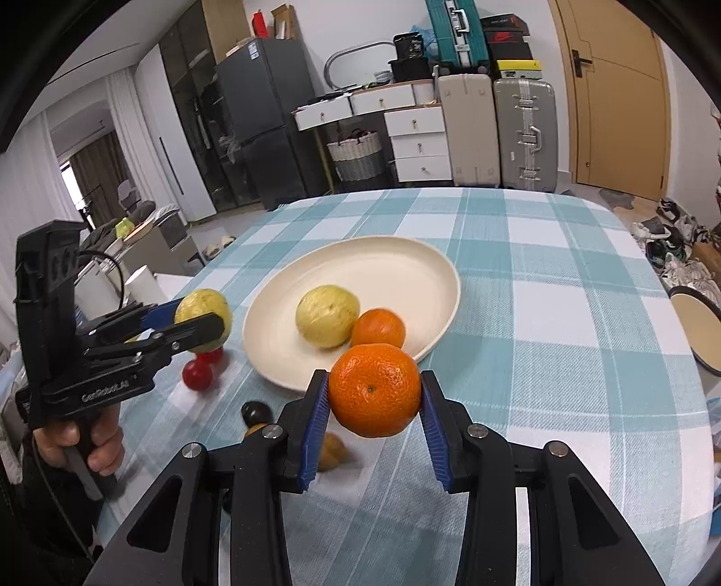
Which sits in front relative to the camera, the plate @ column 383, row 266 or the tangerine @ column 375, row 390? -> The tangerine.
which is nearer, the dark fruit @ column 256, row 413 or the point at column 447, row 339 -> The dark fruit @ column 256, row 413.
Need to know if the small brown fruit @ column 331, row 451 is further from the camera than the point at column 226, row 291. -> No.
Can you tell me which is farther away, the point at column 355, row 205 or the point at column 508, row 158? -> The point at column 508, row 158.
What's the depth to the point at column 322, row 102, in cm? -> 153.4 cm.
